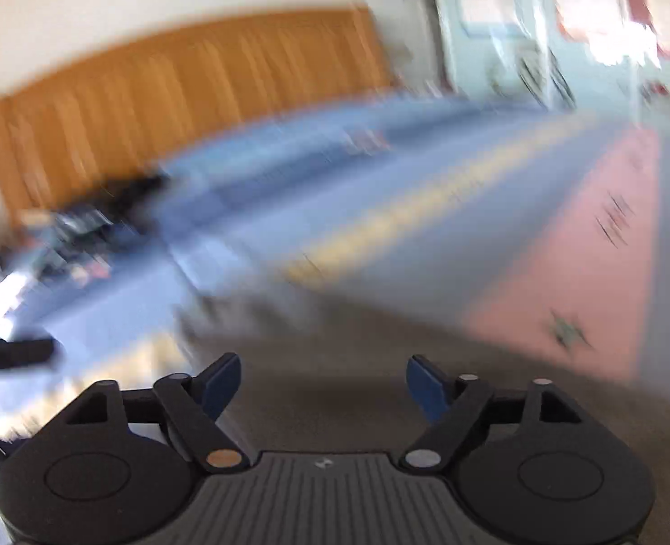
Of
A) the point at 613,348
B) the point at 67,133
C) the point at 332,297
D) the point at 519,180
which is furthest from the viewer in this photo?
the point at 67,133

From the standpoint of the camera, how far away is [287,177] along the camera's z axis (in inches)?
24.62

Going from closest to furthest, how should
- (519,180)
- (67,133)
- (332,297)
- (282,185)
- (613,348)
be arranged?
(613,348), (332,297), (519,180), (282,185), (67,133)

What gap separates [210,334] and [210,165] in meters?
0.706

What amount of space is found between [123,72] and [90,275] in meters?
0.871

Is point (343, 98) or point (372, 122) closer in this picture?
point (372, 122)

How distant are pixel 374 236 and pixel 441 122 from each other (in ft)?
2.210

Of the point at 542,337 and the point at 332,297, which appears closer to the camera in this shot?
the point at 542,337

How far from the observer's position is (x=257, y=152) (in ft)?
2.841

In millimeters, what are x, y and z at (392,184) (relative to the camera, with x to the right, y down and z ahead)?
(89, -135, 503)

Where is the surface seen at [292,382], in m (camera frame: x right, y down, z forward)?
(-0.029, 0.074, 0.219)

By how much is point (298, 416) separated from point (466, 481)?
0.161 meters

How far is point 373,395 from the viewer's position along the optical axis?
0.198m

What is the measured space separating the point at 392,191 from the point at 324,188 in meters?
0.116

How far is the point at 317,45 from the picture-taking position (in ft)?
4.197

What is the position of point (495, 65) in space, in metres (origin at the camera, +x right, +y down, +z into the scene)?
(1.068, -1.371, 1.753)

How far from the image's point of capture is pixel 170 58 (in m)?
0.939

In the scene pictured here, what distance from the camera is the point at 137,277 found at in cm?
40.7

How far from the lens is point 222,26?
101.4cm

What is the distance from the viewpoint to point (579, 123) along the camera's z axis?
75.7 centimetres

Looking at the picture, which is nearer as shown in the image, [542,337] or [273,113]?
[542,337]

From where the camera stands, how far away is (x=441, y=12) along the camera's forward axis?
69.47 inches

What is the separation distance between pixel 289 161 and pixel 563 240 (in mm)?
595
